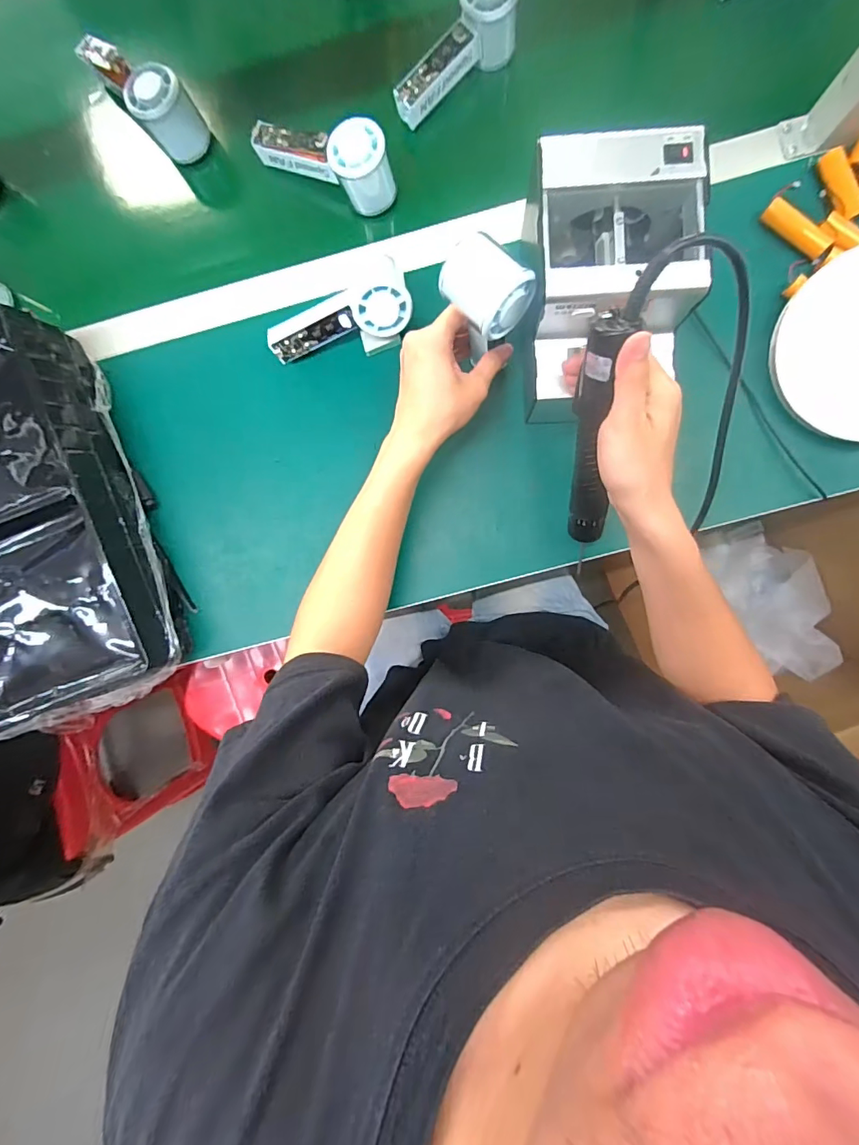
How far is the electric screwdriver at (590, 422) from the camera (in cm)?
37.5
